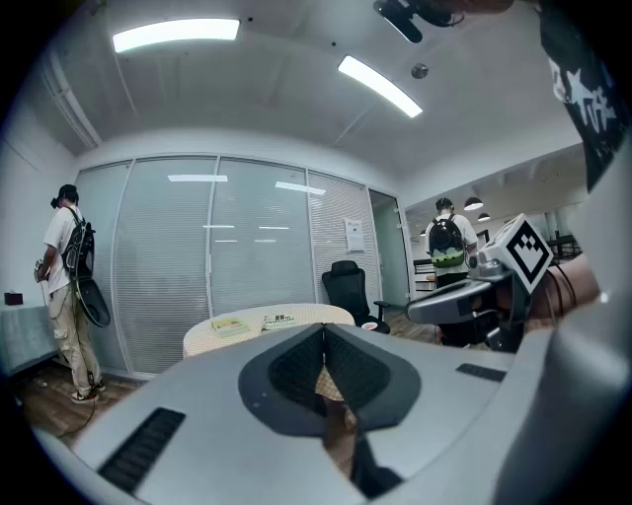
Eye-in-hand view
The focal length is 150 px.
From the camera's point of view, how much farther is the surface at (x=399, y=253) than the surface at (x=365, y=195) (m)?
Answer:
I'd say 0.36 m.
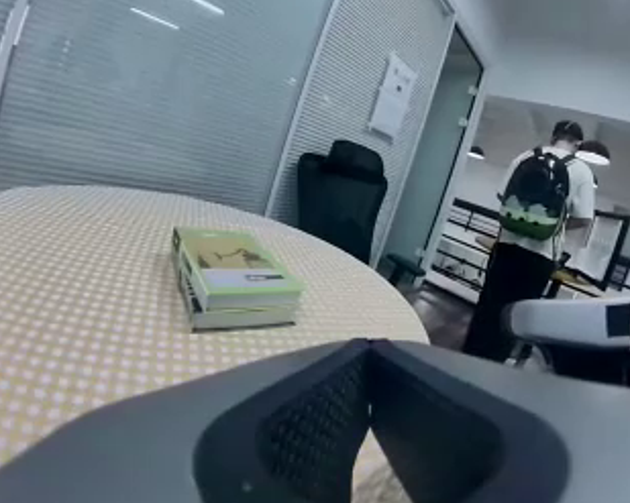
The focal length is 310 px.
From the camera's point of view, how much farther is the surface at (x=573, y=273) than the surface at (x=78, y=94) (m)?
Answer:
I'd say 0.83 m.
